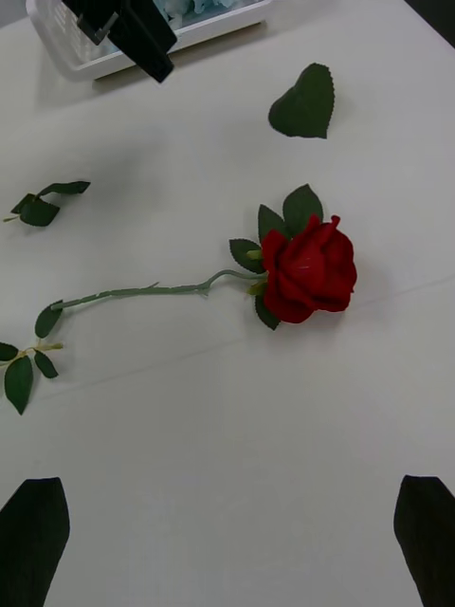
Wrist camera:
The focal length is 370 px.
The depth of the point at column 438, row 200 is 371 mm.
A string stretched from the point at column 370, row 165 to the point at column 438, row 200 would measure 83 mm.
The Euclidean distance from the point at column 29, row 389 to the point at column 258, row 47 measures 574 mm.
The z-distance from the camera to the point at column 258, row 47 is 567 mm.
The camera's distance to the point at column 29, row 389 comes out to 371 mm.
